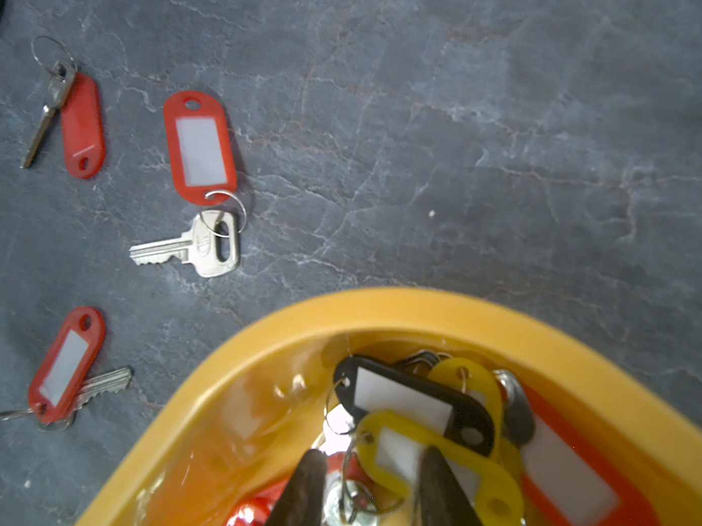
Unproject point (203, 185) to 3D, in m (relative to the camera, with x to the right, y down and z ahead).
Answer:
(-0.054, -0.027, 0.131)

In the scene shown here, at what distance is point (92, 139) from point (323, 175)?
0.380 ft

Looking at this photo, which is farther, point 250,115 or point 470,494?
point 250,115

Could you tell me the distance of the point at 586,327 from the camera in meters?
0.098

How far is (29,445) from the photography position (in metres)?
0.161

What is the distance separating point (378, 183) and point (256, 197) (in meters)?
0.049

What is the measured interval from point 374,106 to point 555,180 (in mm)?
67

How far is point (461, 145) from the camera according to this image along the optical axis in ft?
0.376

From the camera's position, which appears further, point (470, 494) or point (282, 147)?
point (282, 147)

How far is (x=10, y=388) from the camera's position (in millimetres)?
168

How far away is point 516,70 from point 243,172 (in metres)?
0.106

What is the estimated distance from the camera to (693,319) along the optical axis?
3.54 inches

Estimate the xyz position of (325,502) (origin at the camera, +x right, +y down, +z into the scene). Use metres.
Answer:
(-0.007, 0.067, 0.103)

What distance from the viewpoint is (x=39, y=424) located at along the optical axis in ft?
0.525

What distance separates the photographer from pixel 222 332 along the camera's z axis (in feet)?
0.448

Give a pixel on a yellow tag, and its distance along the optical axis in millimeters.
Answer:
[485, 487], 86 millimeters

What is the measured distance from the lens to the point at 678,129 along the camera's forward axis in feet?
0.312

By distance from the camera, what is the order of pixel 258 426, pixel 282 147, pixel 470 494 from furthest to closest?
1. pixel 282 147
2. pixel 258 426
3. pixel 470 494

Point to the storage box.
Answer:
(369, 307)
